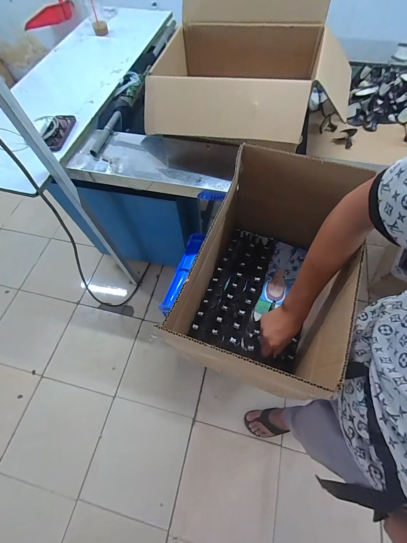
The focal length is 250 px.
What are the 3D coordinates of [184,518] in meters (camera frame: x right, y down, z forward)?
(-0.074, 0.977, 0.974)

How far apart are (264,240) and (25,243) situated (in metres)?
1.61

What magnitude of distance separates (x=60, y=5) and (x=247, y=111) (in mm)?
2345

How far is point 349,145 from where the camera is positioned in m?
0.78

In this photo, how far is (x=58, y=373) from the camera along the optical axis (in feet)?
4.08

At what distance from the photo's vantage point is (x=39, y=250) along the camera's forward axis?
159.3cm

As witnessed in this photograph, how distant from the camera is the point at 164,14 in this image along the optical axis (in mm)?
1198

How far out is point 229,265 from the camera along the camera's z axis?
0.71m

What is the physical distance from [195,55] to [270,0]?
11.06 inches

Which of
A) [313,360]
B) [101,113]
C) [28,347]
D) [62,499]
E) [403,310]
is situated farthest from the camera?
[28,347]

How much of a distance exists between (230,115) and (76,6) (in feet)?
7.59

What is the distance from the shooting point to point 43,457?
1.10m

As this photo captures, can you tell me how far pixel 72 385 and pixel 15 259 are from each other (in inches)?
36.47

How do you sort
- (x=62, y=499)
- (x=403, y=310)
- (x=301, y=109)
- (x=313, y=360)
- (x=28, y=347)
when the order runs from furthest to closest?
(x=28, y=347) > (x=62, y=499) > (x=301, y=109) > (x=313, y=360) > (x=403, y=310)

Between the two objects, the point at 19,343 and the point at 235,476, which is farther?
the point at 19,343

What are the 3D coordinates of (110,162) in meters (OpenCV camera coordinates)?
(-0.290, -0.340, 0.773)

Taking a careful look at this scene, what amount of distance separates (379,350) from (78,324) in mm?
1399

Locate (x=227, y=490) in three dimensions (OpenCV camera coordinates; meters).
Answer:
(0.101, 0.906, 1.020)

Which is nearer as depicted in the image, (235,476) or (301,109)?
(301,109)

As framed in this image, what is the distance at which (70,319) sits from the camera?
137.9 centimetres

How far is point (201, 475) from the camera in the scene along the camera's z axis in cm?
103.5

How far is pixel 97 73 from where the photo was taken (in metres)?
1.18
